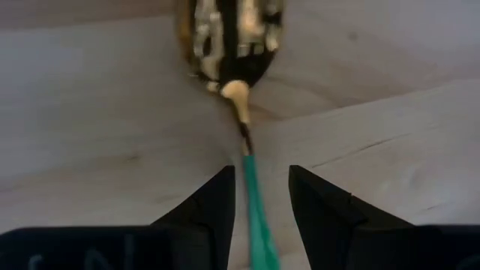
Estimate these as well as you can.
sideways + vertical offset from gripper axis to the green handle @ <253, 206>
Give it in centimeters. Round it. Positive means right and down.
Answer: 0, 2
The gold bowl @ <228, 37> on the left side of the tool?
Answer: yes
